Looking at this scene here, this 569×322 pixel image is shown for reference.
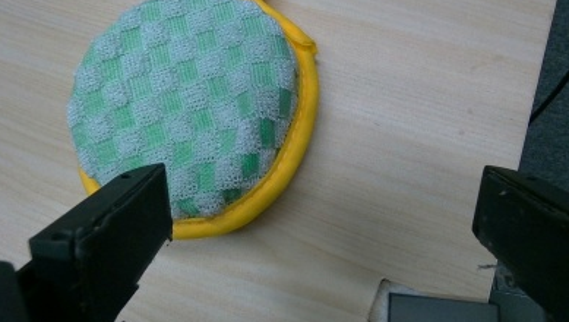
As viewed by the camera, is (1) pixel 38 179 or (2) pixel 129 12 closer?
(2) pixel 129 12

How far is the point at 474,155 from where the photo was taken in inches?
5.72

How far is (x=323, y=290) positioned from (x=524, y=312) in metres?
0.083

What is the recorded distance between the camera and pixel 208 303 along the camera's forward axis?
0.148m

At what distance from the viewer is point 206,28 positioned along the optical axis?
0.468ft

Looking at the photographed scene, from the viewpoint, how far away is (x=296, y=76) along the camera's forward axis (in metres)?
0.141

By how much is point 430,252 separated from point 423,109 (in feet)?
0.221

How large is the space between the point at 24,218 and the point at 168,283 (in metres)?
0.086

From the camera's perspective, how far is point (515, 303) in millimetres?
130

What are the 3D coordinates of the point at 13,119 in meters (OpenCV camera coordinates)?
(-0.151, -0.023, 0.181)

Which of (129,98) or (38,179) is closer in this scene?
(129,98)

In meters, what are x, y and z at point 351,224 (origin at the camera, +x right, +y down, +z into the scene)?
(0.031, 0.029, 0.147)

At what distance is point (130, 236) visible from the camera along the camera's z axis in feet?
0.237

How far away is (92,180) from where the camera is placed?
144mm

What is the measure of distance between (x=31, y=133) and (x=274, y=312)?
6.36 inches

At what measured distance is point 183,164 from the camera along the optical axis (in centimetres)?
13.2

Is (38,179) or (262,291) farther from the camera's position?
(38,179)

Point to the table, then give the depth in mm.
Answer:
[423, 90], 155 mm
